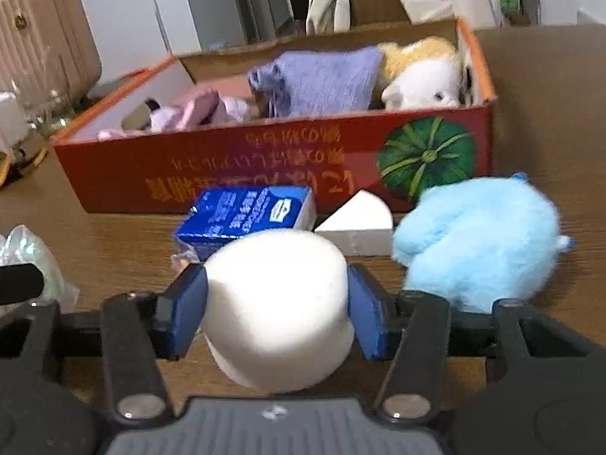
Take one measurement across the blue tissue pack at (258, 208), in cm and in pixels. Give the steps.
Physical size ≈ 8.8 cm
Edges: (174, 233), (312, 193)
Apparent size = √((312 - 174)² + (233 - 193)²) = 144 px
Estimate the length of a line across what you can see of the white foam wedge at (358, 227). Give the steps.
Physical size ≈ 3.8 cm
Edges: (341, 207), (383, 256)
Apparent size = √((383 - 341)² + (256 - 207)²) = 65 px
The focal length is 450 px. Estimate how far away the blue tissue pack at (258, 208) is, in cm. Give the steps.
Depth = focal length × physical size / apparent size = 450 × 8.8 / 144 = 27.5 cm
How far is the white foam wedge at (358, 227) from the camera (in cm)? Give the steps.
Depth = focal length × physical size / apparent size = 450 × 3.8 / 65 = 26.3 cm
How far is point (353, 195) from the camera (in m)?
0.279
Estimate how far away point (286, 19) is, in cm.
474.9
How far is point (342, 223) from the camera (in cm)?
25.1
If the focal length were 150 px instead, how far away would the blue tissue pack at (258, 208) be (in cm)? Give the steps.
Depth = focal length × physical size / apparent size = 150 × 8.8 / 144 = 9.2 cm
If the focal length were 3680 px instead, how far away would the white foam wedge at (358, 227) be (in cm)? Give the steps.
Depth = focal length × physical size / apparent size = 3680 × 3.8 / 65 = 215.1 cm
